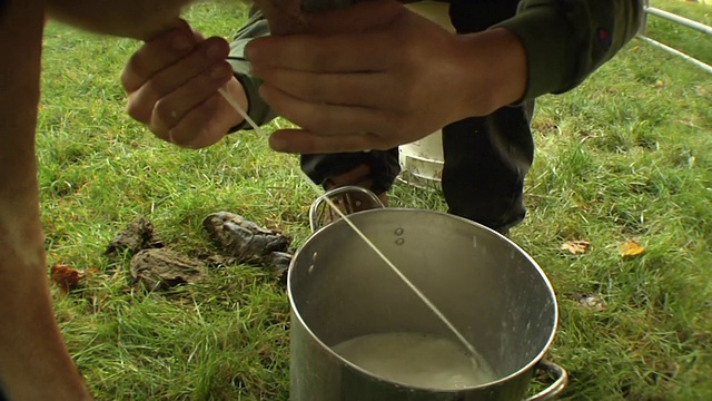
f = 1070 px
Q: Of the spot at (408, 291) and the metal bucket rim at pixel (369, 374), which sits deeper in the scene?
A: the spot at (408, 291)
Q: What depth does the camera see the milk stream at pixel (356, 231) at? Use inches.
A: 48.6 inches
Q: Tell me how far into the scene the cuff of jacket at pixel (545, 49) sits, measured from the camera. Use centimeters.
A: 113.0 centimeters
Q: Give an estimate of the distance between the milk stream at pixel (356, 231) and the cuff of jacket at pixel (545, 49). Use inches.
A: 11.7 inches
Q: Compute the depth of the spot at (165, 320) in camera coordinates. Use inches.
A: 53.7 inches
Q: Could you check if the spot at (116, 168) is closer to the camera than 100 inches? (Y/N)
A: Y
